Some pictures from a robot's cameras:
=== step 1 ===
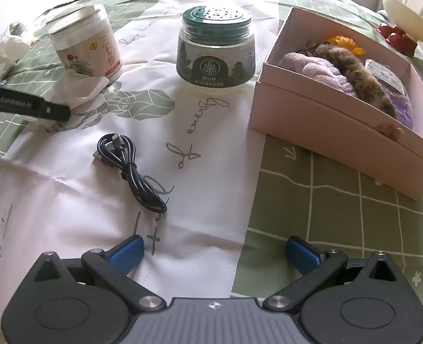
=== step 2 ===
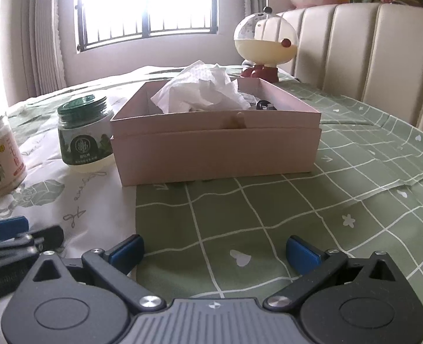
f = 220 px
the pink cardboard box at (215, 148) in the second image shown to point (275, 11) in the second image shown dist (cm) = 133.7
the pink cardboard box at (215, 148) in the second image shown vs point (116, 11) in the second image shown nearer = pink cardboard box at (215, 148) in the second image shown
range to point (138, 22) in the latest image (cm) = 164.6
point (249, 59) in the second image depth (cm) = 69.1
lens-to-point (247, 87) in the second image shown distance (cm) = 34.9
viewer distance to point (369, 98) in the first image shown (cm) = 13.7
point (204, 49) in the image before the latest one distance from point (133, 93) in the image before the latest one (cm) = 9.5
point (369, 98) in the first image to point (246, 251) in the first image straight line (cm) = 15.8
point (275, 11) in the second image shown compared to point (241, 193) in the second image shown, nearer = point (241, 193) in the second image shown
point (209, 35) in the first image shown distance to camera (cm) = 16.2
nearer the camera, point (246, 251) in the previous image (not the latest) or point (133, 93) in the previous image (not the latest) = point (246, 251) in the previous image (not the latest)
